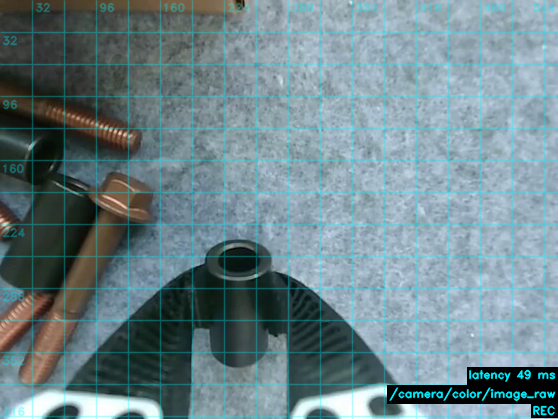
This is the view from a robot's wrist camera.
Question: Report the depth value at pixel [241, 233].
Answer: around 13.3 cm

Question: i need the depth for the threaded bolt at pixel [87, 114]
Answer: around 12.1 cm

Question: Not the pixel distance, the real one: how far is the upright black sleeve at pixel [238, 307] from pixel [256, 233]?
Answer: around 3.3 cm

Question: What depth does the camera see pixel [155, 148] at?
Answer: around 13.0 cm

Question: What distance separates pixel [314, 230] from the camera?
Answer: around 13.2 cm

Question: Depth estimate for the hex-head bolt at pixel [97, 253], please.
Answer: around 12.1 cm

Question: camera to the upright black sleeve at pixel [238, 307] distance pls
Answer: around 10.6 cm

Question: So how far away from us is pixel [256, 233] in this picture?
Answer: around 13.3 cm

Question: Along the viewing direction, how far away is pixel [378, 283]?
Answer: around 13.2 cm

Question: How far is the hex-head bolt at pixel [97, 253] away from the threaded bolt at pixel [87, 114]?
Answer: around 4.3 cm

